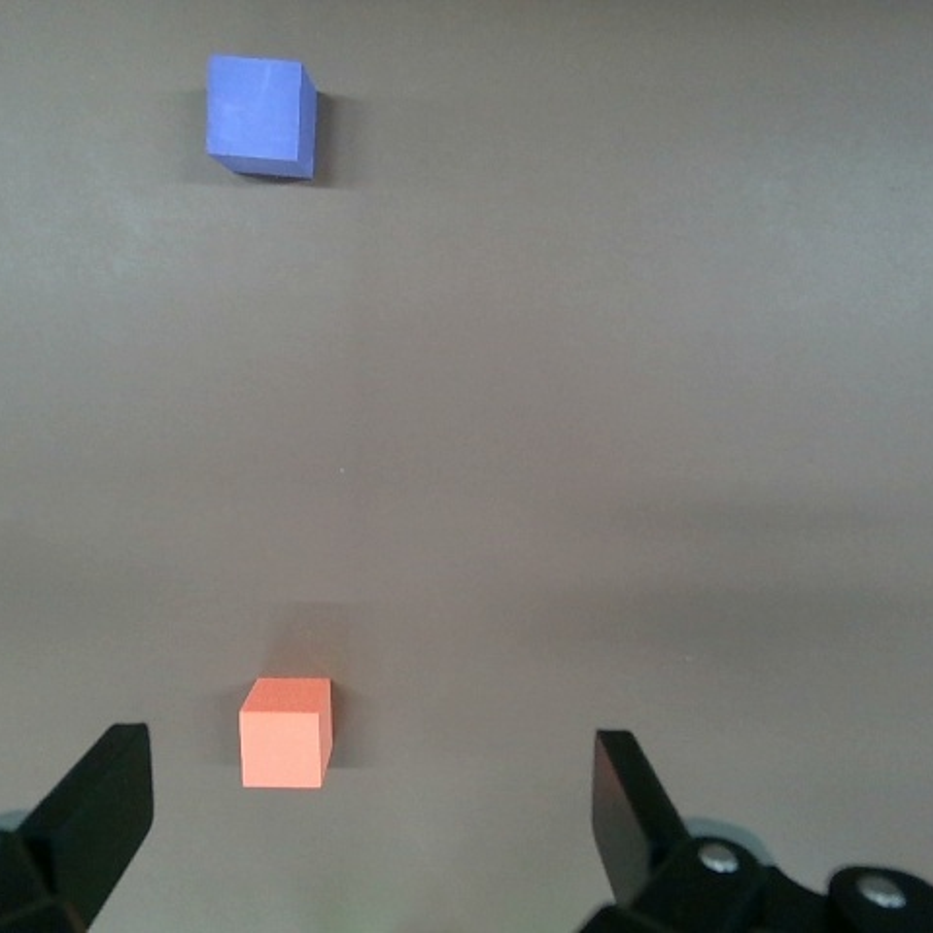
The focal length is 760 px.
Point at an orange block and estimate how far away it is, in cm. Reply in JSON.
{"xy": [288, 710], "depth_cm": 57.0}
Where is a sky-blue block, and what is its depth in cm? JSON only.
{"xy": [261, 98], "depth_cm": 47.5}
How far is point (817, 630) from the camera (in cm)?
60.4
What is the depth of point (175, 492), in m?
0.588
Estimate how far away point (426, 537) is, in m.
0.593
